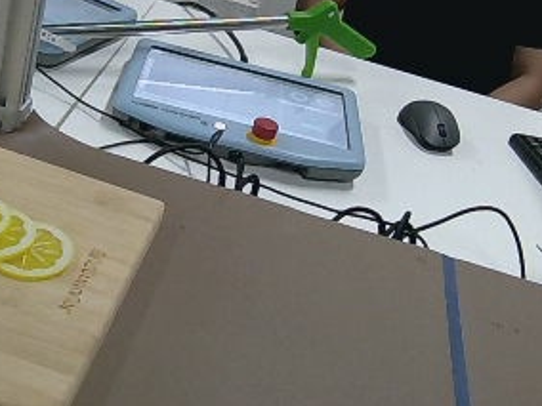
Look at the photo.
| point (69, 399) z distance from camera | 483 mm. |
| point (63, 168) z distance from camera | 682 mm. |
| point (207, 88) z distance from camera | 1077 mm. |
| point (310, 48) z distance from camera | 1226 mm. |
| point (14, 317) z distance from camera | 516 mm. |
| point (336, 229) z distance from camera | 736 mm. |
